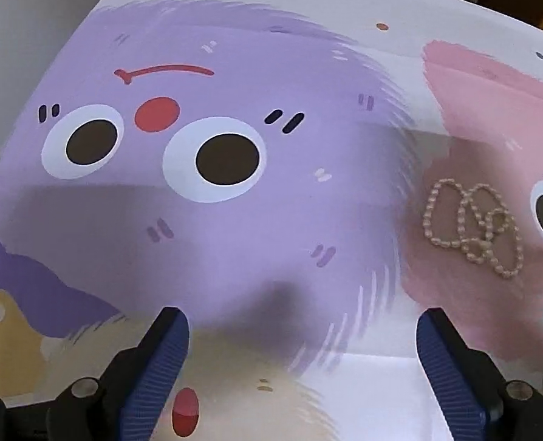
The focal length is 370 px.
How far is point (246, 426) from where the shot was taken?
0.166 meters

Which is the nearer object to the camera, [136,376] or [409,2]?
[136,376]

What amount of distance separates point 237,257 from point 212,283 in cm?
2.0

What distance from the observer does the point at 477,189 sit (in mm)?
233

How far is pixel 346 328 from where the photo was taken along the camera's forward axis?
19.1 cm

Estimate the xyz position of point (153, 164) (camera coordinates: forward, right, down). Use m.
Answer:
(0.233, -0.077, -0.036)

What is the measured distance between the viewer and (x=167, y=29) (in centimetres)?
30.1

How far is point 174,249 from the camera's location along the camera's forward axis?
208mm

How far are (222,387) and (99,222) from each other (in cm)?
12.1

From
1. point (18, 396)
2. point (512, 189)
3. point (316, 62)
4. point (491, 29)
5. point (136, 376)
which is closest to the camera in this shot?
point (136, 376)

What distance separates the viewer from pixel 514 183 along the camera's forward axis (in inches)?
9.43

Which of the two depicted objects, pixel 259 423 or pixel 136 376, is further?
pixel 259 423

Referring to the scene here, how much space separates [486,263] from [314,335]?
4.72 inches

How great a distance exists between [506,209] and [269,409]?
204 mm

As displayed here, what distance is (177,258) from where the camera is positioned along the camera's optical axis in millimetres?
205

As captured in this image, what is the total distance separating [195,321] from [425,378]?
0.128m

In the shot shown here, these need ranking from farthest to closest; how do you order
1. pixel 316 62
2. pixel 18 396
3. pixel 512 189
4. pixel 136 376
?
pixel 316 62, pixel 512 189, pixel 18 396, pixel 136 376

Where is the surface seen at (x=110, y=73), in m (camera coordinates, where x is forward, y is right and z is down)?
(0.274, -0.135, -0.121)

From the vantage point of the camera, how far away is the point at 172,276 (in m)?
0.200

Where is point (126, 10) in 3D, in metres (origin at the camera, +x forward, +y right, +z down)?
(0.318, -0.152, -0.212)

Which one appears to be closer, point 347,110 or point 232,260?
point 232,260

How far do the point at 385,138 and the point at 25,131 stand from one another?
0.277 m

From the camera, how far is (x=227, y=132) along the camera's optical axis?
0.810ft
